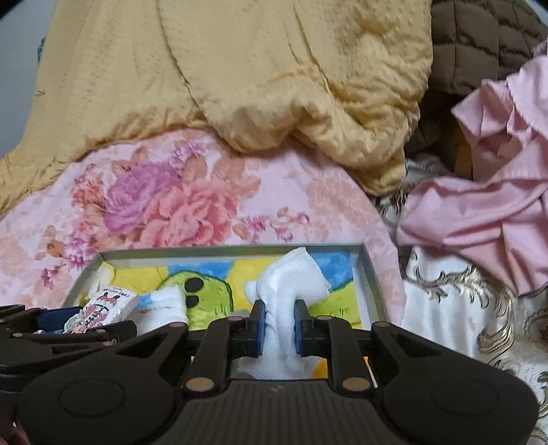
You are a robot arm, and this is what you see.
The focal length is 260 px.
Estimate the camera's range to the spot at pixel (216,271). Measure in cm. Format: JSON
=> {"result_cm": 30.4}
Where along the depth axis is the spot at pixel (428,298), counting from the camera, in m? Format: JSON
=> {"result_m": 0.229}
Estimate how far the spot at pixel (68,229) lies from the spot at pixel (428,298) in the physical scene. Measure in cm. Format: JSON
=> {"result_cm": 50.5}
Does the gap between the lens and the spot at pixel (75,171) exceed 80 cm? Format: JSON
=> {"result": false}
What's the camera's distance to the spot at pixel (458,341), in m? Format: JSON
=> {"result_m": 0.186}
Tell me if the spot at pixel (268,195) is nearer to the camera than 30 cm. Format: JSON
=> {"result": false}
